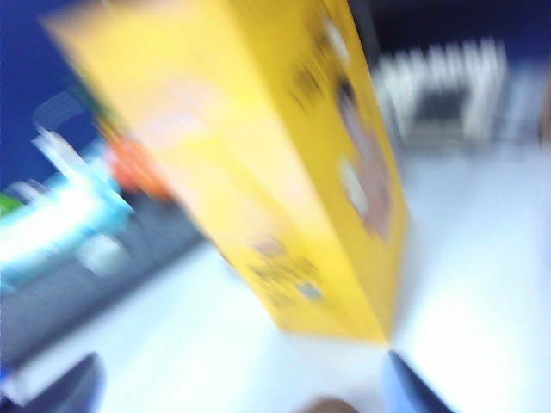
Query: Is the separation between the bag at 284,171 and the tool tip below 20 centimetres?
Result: Yes
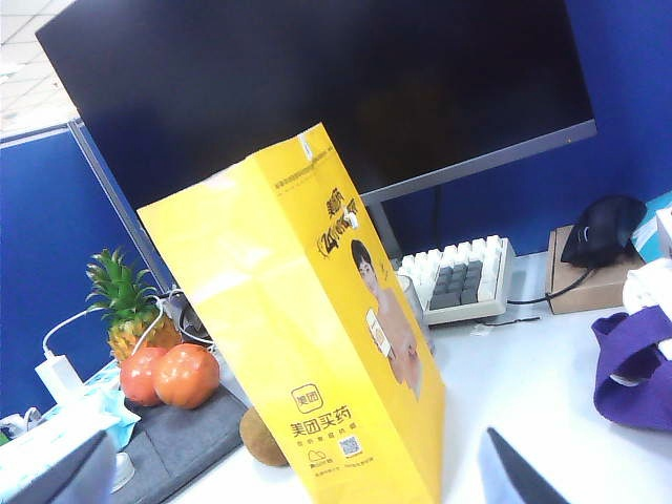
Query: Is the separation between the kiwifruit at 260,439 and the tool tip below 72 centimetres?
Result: Yes
